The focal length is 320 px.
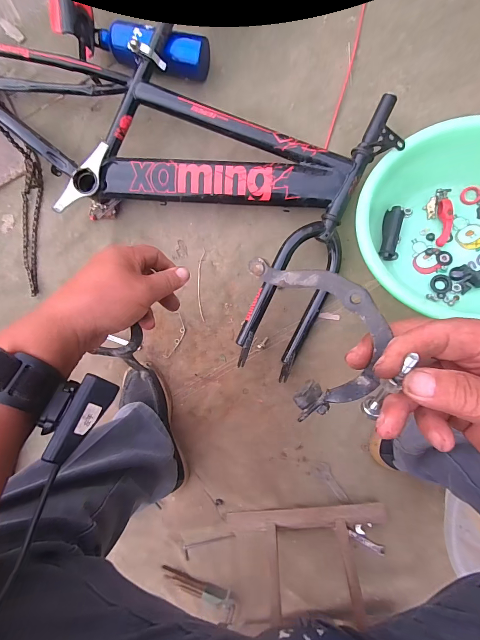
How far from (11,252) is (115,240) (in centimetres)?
22.6

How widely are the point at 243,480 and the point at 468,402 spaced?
60.2 centimetres

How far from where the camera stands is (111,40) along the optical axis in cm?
61.5

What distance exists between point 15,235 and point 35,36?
420mm

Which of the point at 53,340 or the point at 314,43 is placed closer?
the point at 53,340

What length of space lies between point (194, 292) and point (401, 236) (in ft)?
1.434

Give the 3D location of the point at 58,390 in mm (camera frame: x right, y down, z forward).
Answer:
(-142, 55, 251)

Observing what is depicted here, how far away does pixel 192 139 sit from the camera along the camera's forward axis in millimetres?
671

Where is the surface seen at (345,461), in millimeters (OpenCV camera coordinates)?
(215, 291, 656)

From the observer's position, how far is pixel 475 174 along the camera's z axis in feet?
1.935

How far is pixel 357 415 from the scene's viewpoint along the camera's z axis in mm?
653

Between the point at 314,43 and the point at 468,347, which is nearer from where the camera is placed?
the point at 468,347

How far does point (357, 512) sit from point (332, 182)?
0.645 meters

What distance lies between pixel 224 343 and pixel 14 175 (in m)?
0.573

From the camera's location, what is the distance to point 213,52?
664mm

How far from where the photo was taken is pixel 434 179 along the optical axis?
2.013ft

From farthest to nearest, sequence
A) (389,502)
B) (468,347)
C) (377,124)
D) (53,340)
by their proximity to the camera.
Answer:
(389,502), (377,124), (53,340), (468,347)

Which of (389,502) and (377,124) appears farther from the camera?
(389,502)

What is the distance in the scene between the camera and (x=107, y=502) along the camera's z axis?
1.348 ft

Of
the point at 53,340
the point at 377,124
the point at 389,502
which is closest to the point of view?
the point at 53,340

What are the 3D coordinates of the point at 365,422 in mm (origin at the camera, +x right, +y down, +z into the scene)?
(255, 209, 651)

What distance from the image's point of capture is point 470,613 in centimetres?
28.7

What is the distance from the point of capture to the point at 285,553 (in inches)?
26.08
